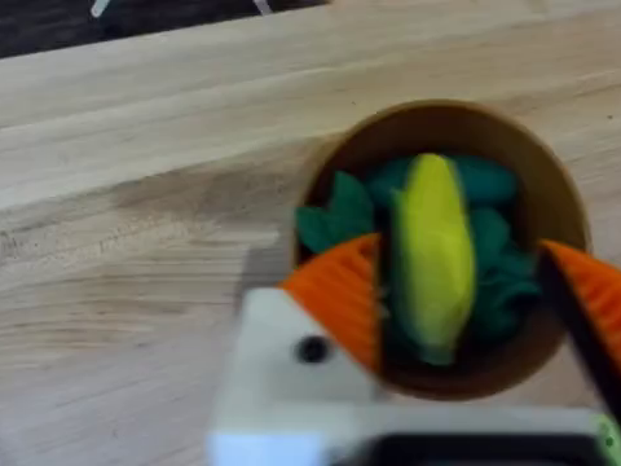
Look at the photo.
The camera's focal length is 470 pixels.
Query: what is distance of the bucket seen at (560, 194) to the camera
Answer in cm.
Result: 23.5 cm
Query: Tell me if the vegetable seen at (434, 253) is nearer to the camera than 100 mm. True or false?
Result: False
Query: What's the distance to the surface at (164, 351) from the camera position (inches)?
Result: 11.2 in
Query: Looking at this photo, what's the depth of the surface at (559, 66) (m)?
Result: 0.343 m
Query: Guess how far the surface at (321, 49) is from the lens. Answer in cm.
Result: 31.8 cm
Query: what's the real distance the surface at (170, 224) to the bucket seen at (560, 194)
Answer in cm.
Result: 22.2 cm
